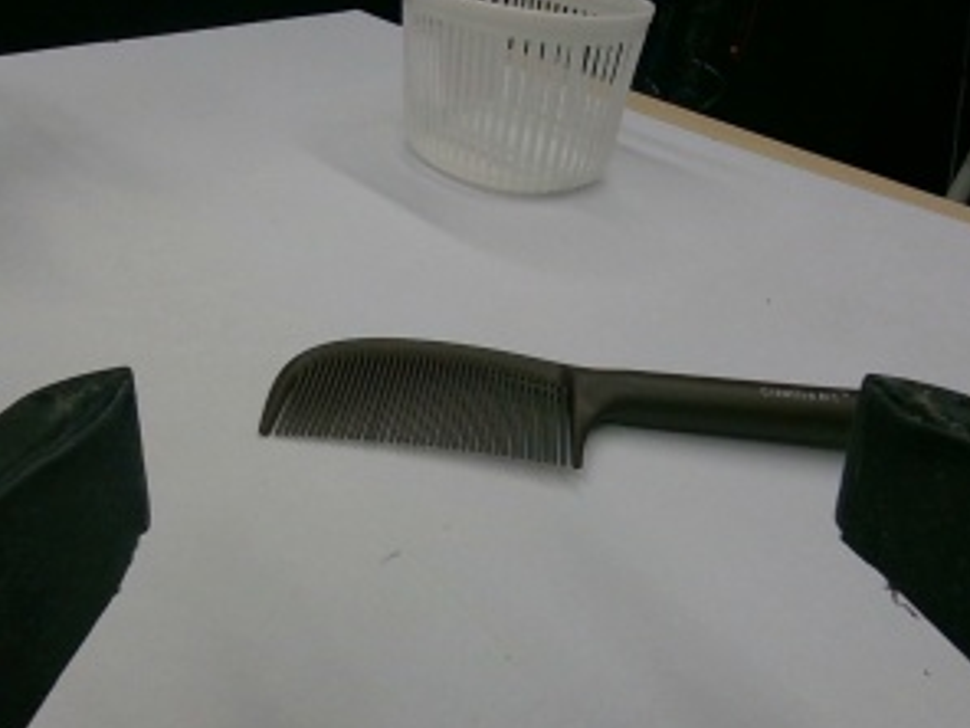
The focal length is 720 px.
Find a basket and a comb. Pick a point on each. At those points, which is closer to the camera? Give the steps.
Basket: at (522, 37), depth: about 33.1 cm
Comb: at (417, 391), depth: about 24.6 cm
Depths: 24.6 < 33.1
Answer: comb
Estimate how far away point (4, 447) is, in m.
0.067
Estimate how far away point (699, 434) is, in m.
0.246
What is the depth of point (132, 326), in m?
0.279
